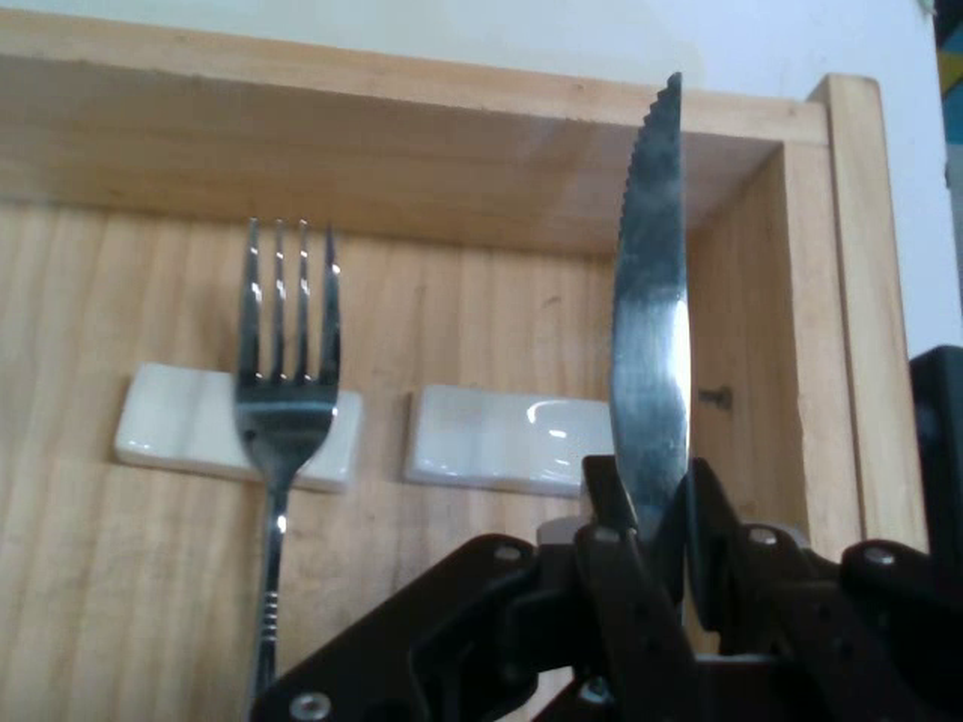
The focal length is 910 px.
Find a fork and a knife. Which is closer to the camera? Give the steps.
Fork: at (285, 436), depth ≈ 28.8 cm
Knife: at (652, 363), depth ≈ 16.9 cm
Compare the depths: 16.9 < 28.8
Closer: knife
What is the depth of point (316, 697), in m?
0.102
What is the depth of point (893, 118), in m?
0.413
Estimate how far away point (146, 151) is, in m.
0.291
